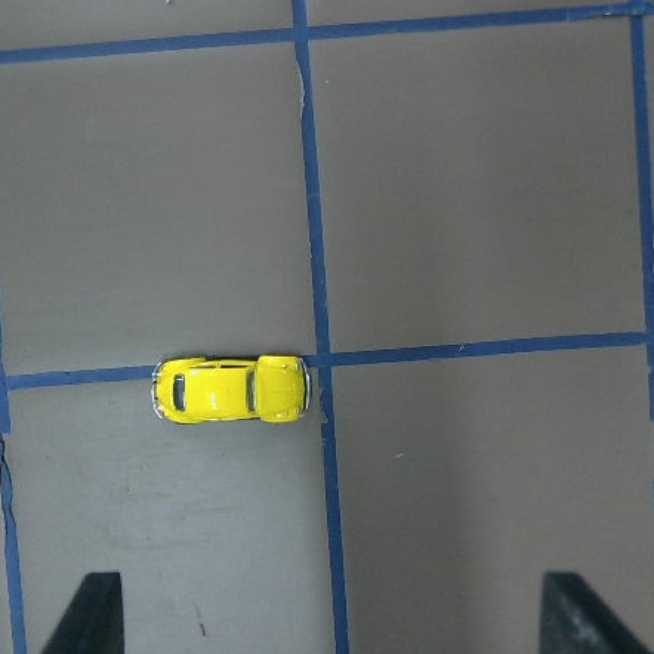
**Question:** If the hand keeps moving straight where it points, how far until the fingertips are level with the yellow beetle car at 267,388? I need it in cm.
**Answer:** 30.8 cm from the fingertips.

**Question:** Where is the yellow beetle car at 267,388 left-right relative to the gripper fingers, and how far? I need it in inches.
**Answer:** My estimate is 0.7 in to the left.

